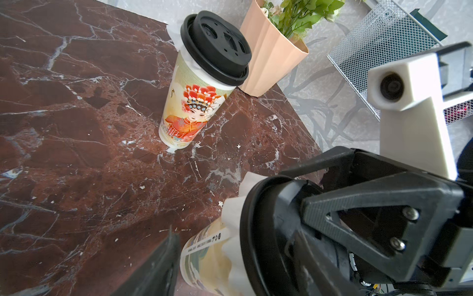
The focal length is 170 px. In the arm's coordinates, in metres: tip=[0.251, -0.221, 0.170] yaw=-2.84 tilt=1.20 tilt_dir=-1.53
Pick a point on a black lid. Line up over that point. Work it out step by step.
Black lid: at (215, 44)
Where the gripper would land: (162, 264)
Offset right in the image: about -0.034 m (measured parallel to the ground, though from here the point appears right of the landing spot)
Offset up in the image: about 0.161 m
Image right, in the arm's axes = (cos(yaw), sin(yaw)) = (cos(-2.84), sin(-2.84)) = (-0.955, -0.297)
Image up, in the arm's axes = (-sin(yaw), cos(yaw)) = (0.297, -0.955)
Move = offset right * image right + offset up * image up = -0.034 * (-0.955, -0.297) + 0.161 * (0.297, -0.955) = (0.080, -0.144) m
New position = tip + move = (0.251, -0.221) + (0.080, -0.144) = (0.331, -0.365) m
Distance to move = sqrt(0.080^2 + (-0.144)^2) = 0.165 m
Lined up already (within 0.02 m)? 0.165 >= 0.02, so no
